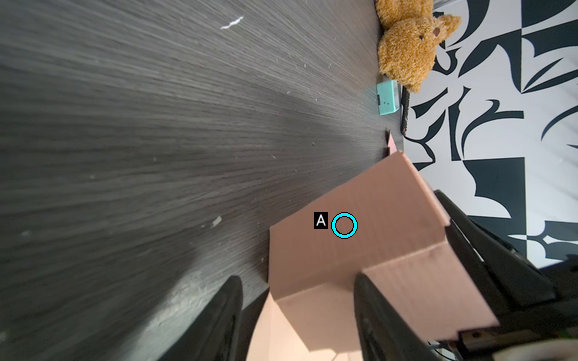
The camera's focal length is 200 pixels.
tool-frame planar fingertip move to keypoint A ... Right by 2.8 cm, up by 1.1 cm
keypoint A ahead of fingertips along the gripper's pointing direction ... 2.8 cm
